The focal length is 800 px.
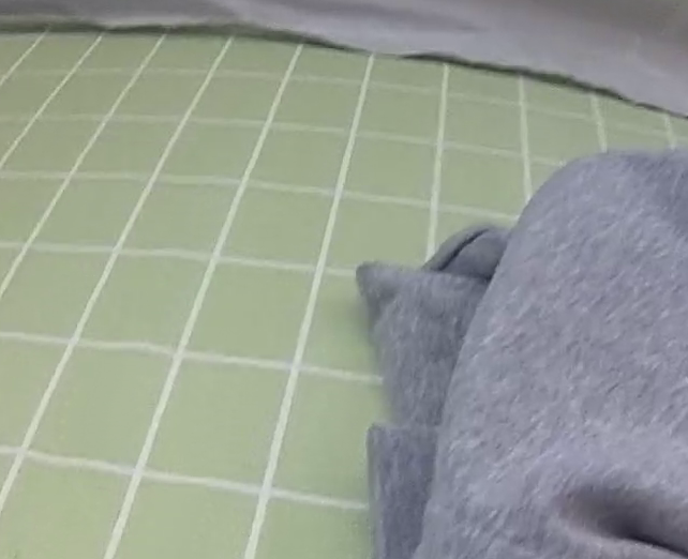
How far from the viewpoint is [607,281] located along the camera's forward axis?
212mm

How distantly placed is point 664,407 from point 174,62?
0.32 metres

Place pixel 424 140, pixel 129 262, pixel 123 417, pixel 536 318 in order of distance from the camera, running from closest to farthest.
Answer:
pixel 536 318 → pixel 123 417 → pixel 129 262 → pixel 424 140

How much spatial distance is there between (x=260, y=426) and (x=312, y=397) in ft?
0.06

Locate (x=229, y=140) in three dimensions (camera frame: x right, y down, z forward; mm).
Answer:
(-50, -63, 354)

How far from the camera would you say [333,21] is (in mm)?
429

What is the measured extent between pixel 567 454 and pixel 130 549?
12.2cm

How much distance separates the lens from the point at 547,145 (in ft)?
1.20

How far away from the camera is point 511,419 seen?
0.18m

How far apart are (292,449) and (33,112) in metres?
0.24

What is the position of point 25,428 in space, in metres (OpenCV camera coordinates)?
(-0.101, 0.044, 0.237)

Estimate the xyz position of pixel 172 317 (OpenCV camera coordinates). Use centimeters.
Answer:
(-5.9, 1.2, 27.3)

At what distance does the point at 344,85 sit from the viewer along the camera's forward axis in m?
0.39

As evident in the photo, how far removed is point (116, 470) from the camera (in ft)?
0.74

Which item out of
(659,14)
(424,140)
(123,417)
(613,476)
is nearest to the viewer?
(613,476)

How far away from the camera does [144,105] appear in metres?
0.38

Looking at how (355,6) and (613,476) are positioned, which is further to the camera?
(355,6)

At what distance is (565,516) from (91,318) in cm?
18.2

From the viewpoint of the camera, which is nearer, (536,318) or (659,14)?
(536,318)

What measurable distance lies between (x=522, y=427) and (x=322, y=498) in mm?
72

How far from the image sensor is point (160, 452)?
0.762 feet

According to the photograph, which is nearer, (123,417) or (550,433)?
(550,433)

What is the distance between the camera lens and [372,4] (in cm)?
43.3
